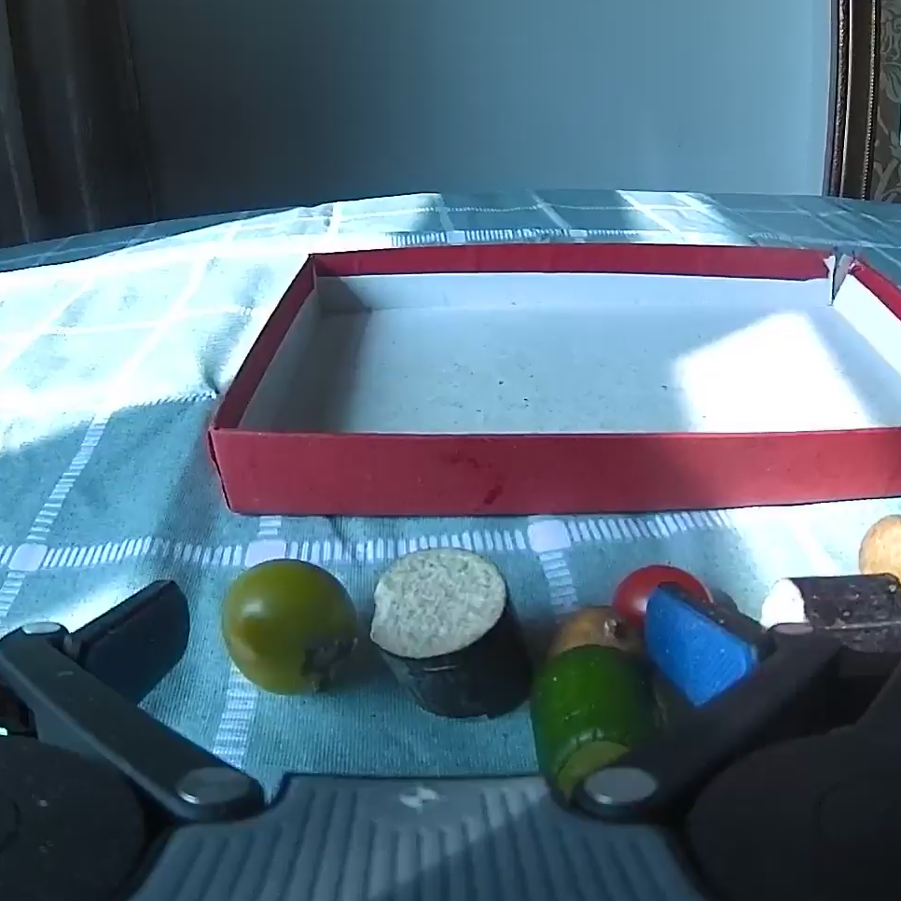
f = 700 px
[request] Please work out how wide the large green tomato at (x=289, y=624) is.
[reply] 3.2 centimeters
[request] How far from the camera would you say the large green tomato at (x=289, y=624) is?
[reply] 15.7 centimeters
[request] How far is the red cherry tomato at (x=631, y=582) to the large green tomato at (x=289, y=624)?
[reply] 8.7 centimeters
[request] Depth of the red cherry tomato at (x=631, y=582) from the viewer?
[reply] 17.2 centimeters
